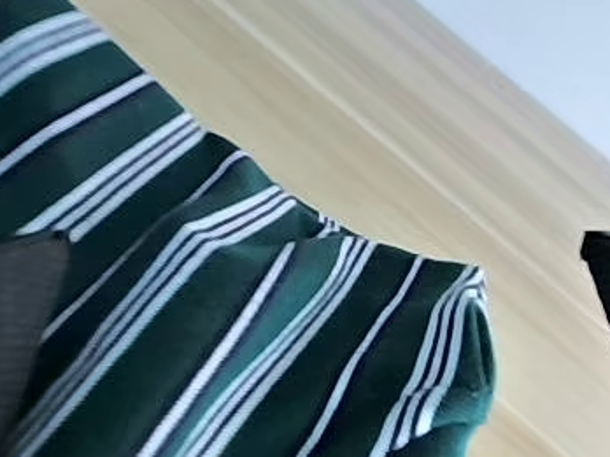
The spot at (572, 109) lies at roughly 604mm from the camera.
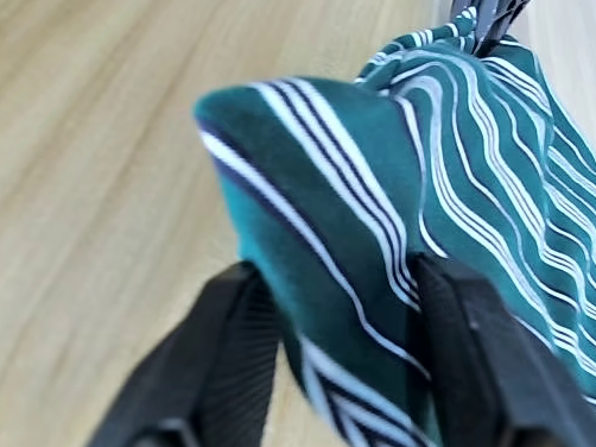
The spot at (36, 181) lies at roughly 98mm from the camera.
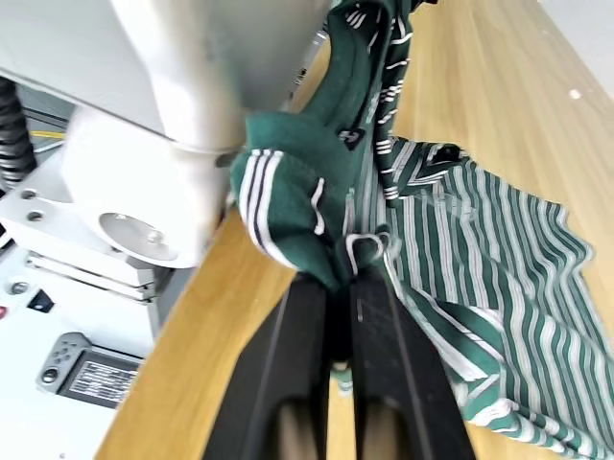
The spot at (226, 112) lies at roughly 131mm from the camera.
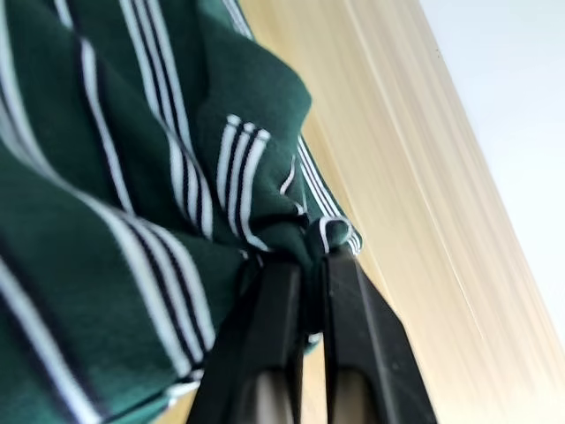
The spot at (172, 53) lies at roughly 115mm from the camera.
